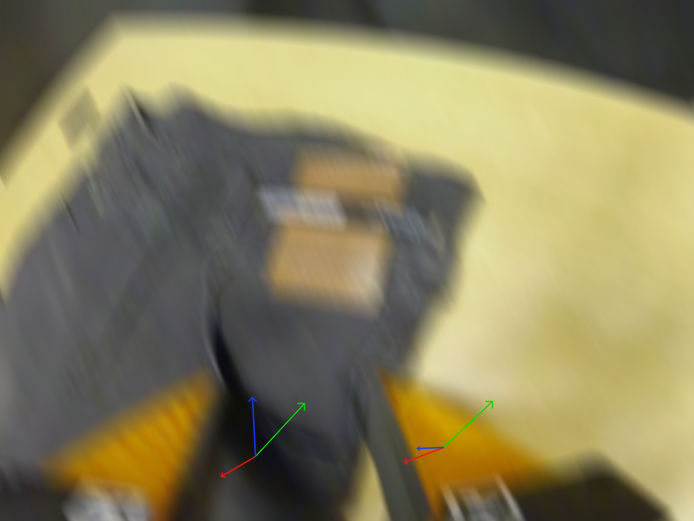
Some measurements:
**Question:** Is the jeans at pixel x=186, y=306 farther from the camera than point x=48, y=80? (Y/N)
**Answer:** N

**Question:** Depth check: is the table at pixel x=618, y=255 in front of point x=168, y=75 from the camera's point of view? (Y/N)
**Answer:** Y

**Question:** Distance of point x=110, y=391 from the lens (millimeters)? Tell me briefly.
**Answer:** Point x=110, y=391 sits about 182 mm away.

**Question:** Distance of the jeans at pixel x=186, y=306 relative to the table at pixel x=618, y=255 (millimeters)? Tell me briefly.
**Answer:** Best guess: 180 mm.

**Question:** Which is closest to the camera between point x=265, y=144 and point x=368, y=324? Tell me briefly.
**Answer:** It's point x=368, y=324.

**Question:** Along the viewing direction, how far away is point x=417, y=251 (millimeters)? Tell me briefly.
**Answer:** About 161 mm.

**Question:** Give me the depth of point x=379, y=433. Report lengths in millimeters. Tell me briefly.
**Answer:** Looks like 116 mm.

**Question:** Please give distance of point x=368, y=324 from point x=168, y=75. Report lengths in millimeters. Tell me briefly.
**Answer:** Approximately 304 mm.

